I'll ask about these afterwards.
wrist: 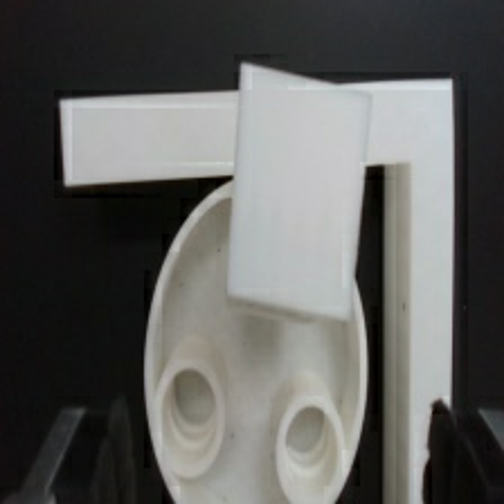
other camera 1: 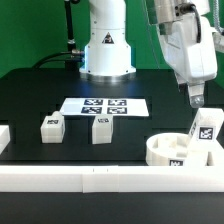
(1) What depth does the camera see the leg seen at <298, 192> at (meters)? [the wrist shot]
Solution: It's 0.10 m away.
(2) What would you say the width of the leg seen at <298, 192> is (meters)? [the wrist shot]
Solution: Close to 0.03 m.
